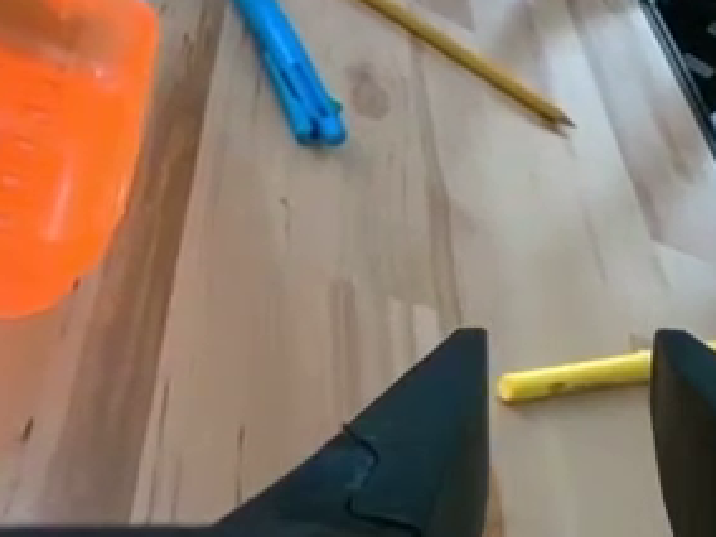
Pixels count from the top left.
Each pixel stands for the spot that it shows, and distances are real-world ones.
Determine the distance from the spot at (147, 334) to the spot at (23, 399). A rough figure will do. 4 cm.
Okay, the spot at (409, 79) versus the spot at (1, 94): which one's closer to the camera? The spot at (1, 94).
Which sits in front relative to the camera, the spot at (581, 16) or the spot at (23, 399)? The spot at (23, 399).
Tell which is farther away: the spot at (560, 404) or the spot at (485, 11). The spot at (485, 11).
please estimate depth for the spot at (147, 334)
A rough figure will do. 23 cm.
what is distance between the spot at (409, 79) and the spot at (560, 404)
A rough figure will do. 18 cm.
